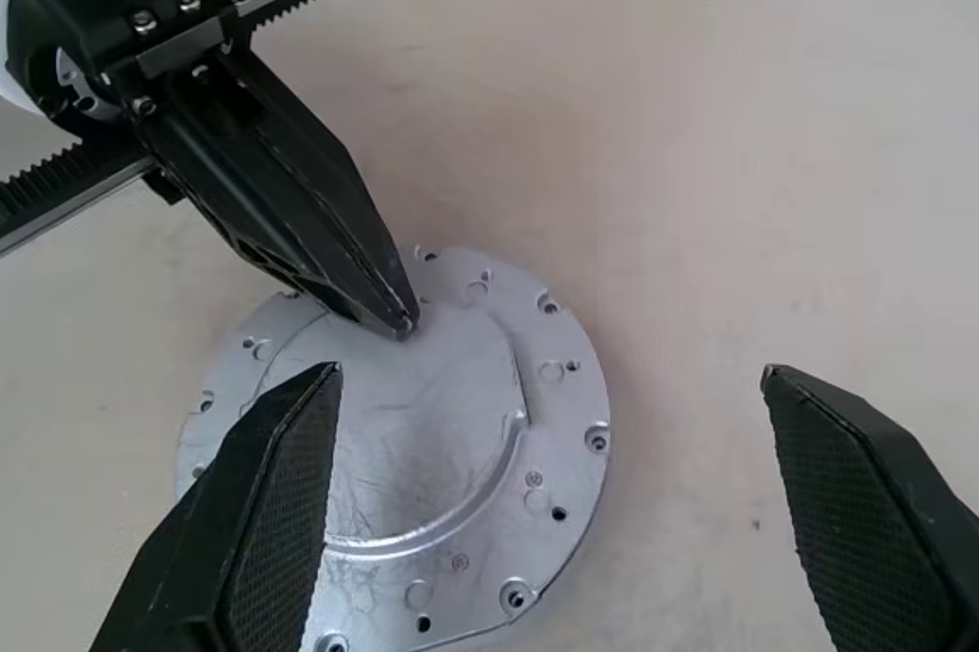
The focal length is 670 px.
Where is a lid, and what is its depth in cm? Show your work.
Location: (435, 449)
Edge pixels: (355, 325), (454, 642)
Size in pixels = √((454 - 355)² + (642 - 325)²) = 332 px
Real size ≈ 6.7 cm
Depth = focal length × real size / size in pixels = 670 × 6.7 / 332 = 13.5 cm
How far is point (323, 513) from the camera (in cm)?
9.1
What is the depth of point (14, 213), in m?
0.137
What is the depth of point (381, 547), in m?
0.129
